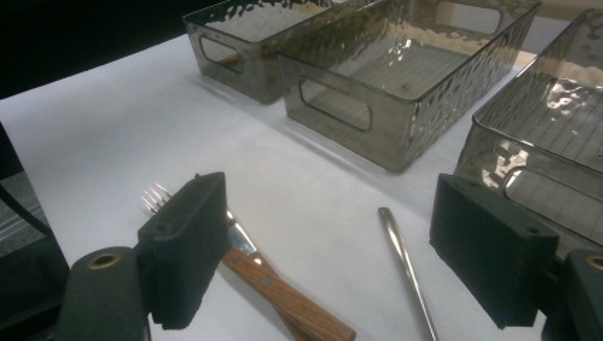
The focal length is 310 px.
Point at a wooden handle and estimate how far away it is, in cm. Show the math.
Location: (313, 318)
Edge pixels: (279, 310), (293, 290)
Apparent span = sqrt((293 - 279)**2 + (310 - 290)**2) = 24 px
Physical span ~ 1.3 cm
Depth = focal length * physical span / apparent span = 310 * 1.3 / 24 = 16.8 cm
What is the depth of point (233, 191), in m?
0.277
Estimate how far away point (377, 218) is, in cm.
24.4
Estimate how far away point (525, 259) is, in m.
0.067
